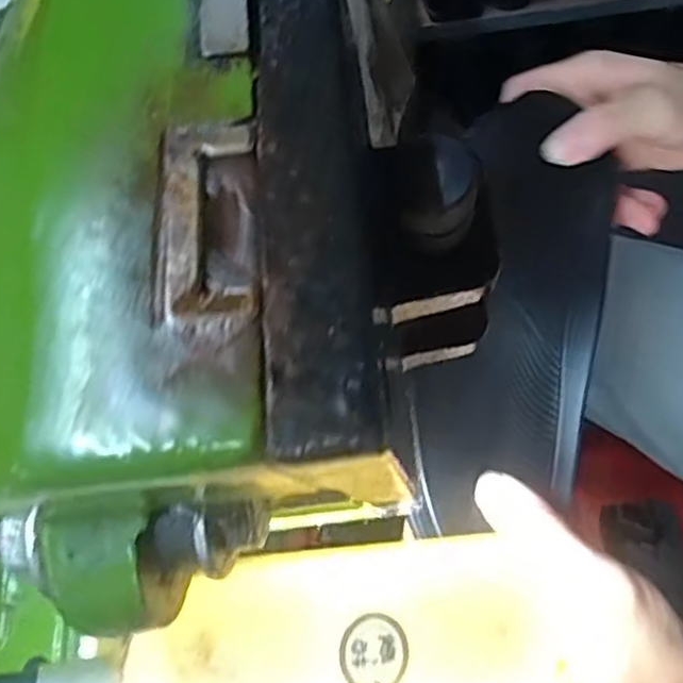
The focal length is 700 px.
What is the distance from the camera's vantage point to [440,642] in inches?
5.04

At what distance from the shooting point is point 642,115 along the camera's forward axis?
307 mm

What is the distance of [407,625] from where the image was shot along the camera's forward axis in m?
0.129

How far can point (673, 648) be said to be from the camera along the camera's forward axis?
26.5cm

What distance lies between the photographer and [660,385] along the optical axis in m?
0.518

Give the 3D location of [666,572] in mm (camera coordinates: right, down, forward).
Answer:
(449, 302, 999)

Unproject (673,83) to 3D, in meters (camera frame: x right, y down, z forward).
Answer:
(0.162, -0.125, 0.310)

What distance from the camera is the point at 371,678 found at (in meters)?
0.126

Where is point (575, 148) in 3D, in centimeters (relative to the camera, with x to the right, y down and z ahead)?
(11.3, -9.4, 31.7)

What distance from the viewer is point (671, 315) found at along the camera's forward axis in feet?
1.700

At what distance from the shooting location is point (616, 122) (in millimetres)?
310

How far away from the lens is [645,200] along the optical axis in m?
0.343
